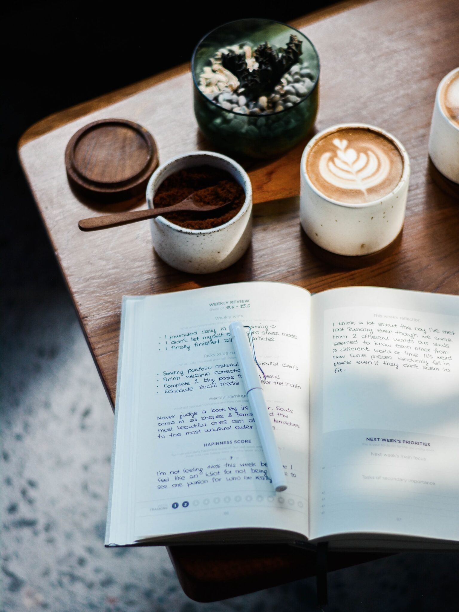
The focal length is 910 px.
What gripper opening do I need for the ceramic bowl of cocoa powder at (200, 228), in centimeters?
8.3
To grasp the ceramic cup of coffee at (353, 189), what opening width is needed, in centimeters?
8.6
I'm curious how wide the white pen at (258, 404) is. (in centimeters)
1.1
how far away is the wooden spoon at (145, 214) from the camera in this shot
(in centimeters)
72.4
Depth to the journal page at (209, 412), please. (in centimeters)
67.1
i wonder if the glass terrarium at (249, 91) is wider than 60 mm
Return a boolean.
true
